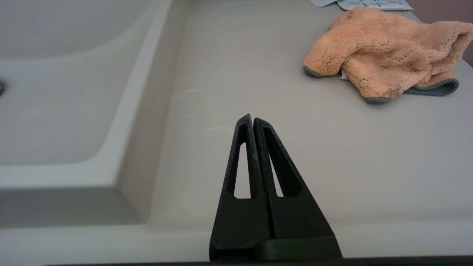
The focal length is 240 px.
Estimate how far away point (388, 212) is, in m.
0.18
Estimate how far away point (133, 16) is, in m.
0.32
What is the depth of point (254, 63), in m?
0.29
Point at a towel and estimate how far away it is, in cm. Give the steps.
Location: (384, 55)
Opposite edges: (312, 47), (452, 68)
Size in the image = sqrt((452 - 312)^2 + (68 - 47)^2) = 142 px
Real size: about 15.2 cm
Distance = focal length * real size / size in the image = 240 * 15.2 / 142 = 25.7 cm
